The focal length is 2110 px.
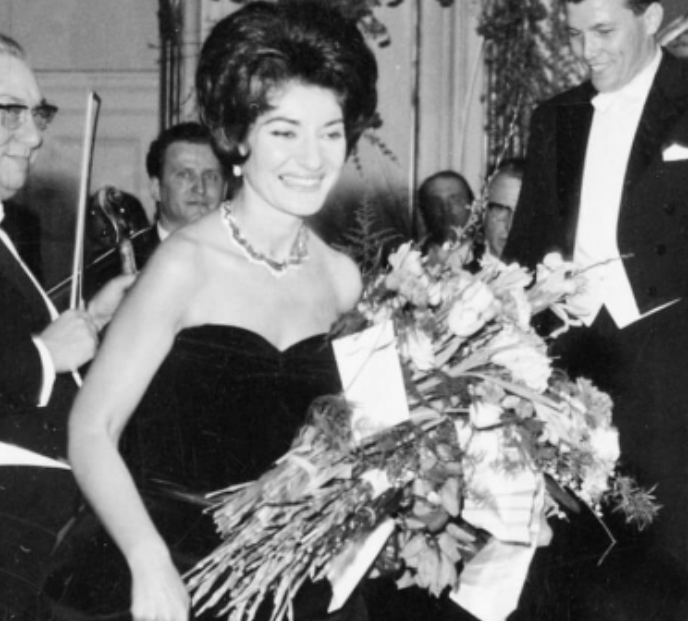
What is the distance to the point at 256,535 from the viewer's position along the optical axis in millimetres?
2642

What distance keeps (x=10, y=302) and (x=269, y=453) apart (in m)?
0.76

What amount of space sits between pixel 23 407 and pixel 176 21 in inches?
122

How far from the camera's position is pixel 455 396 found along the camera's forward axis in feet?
8.92

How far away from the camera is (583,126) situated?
3.90 meters

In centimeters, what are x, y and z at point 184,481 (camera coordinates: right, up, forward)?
(-21, -22, 273)

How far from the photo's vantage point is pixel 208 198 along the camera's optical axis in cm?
469

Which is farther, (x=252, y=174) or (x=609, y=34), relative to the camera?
(x=609, y=34)

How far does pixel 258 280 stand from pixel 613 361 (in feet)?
3.84

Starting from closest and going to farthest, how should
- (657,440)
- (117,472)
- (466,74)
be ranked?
1. (117,472)
2. (657,440)
3. (466,74)

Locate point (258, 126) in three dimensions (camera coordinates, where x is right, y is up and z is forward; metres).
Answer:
(-0.11, 0.24, 2.80)

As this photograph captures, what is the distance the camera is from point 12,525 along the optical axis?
3439mm

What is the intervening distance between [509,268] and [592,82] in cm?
122

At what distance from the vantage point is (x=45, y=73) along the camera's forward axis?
677 centimetres

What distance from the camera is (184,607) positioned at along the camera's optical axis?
2591 millimetres

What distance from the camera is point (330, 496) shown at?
2.65 metres

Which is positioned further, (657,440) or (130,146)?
(130,146)

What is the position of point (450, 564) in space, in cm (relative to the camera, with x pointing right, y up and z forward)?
(14, -34, 284)

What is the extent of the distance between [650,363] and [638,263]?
0.18 metres

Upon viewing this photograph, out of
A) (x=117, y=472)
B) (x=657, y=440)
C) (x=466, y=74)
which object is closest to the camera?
(x=117, y=472)

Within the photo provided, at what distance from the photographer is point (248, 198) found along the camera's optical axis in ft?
9.32

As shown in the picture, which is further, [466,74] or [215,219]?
[466,74]

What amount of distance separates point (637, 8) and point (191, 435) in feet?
4.94
